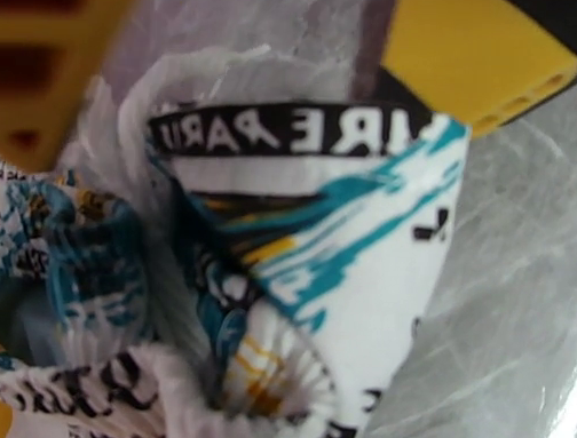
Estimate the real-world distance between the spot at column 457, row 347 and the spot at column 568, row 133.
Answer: around 7.7 cm
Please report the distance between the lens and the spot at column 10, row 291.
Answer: around 14.1 cm
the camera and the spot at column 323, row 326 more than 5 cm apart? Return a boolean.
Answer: true
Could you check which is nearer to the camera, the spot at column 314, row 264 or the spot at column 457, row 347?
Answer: the spot at column 314, row 264
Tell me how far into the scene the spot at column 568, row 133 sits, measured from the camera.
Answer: around 13.3 cm
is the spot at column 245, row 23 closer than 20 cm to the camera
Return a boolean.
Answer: true
